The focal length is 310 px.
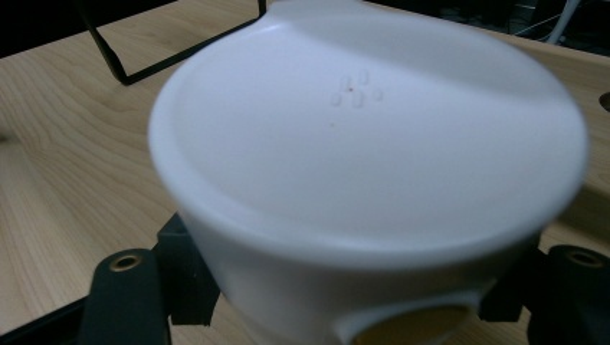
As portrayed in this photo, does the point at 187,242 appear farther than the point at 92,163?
No

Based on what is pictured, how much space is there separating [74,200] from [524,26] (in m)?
2.04

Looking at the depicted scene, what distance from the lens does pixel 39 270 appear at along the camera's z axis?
170 millimetres

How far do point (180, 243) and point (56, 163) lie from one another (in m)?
0.21

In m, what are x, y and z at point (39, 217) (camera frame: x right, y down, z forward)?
(-0.165, 0.028, 0.194)

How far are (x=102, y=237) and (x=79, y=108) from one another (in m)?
0.15

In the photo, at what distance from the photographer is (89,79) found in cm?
30.4

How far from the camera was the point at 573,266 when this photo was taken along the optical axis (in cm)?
6.5

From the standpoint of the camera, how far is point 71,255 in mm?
177

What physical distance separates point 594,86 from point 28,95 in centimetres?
50.4

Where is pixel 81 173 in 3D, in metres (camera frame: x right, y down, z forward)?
(-0.157, 0.001, 0.219)

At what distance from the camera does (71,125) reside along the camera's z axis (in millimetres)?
253

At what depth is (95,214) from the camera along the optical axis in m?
0.20

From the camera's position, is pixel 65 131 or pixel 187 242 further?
pixel 65 131

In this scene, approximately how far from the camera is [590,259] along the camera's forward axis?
6.8 cm

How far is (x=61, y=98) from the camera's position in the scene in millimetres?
281

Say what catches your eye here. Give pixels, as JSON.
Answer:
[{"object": "white lid", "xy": [374, 137]}]

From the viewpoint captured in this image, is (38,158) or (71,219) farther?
(38,158)
